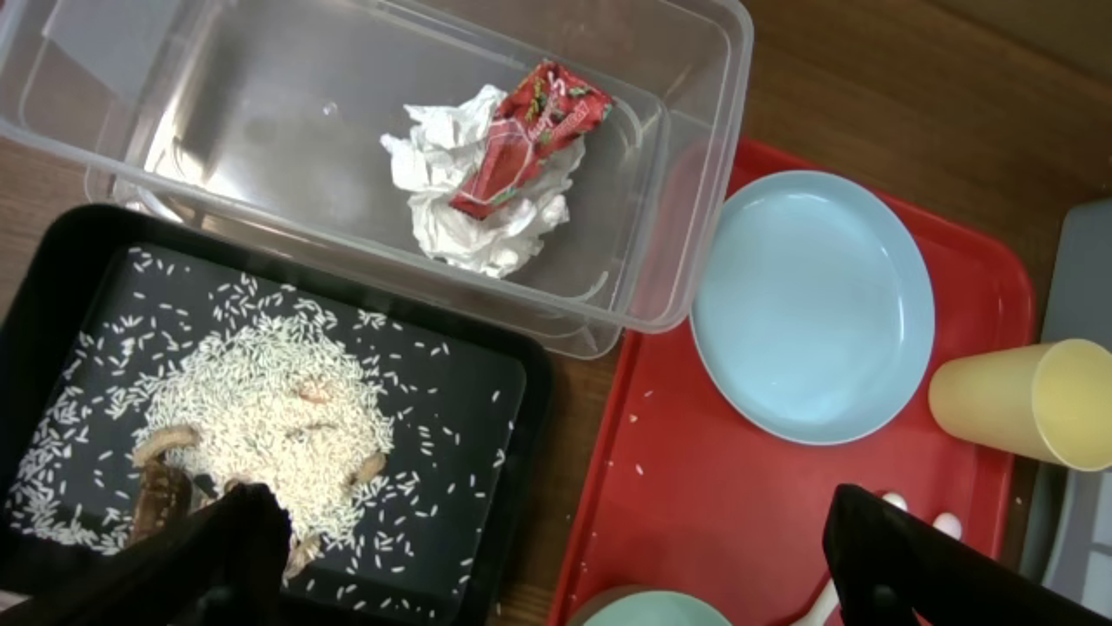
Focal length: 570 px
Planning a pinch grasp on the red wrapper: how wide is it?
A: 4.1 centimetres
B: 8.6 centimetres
A
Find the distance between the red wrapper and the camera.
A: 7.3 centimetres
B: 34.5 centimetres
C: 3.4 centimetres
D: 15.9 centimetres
B
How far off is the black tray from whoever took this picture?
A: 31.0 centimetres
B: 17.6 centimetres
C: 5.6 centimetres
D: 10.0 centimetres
A
